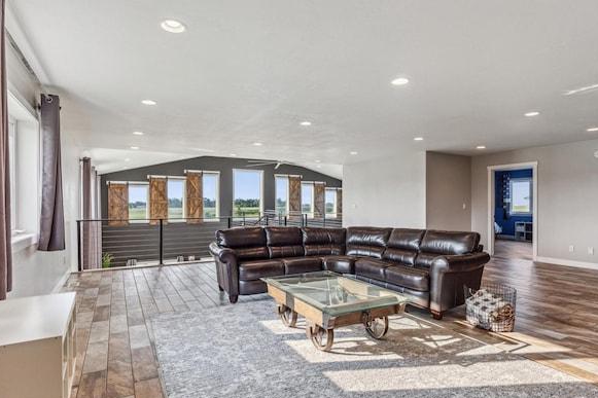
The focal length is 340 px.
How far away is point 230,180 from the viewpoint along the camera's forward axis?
12.7 metres

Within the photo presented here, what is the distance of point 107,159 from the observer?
363 inches

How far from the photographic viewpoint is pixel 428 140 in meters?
6.27

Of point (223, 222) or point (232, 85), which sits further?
point (223, 222)

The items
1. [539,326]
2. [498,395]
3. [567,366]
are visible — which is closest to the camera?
[498,395]

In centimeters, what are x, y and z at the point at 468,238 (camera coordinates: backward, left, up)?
(-403, -204, -47)

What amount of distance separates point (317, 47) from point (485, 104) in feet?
8.22

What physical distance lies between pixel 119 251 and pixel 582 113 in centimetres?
1189

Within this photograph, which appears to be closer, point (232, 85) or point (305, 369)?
point (305, 369)

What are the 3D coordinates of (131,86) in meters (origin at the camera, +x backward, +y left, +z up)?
(-3.55, 1.73, 1.16)

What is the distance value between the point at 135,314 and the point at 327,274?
2234 mm

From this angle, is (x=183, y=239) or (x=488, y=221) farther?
(x=183, y=239)

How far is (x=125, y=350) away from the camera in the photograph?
9.49 ft

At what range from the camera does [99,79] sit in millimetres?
3360

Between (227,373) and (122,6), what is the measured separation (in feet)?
8.24

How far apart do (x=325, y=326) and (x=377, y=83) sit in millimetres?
2339

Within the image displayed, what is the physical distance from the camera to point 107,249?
1093cm

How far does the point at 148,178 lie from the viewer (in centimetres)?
1168

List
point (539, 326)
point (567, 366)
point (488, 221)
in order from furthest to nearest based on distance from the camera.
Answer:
point (488, 221) → point (539, 326) → point (567, 366)

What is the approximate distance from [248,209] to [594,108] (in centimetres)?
1062

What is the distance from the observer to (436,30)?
7.63 ft

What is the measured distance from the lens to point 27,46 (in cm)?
268

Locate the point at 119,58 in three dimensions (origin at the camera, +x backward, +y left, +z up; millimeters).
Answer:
(-2850, 1478, 1164)
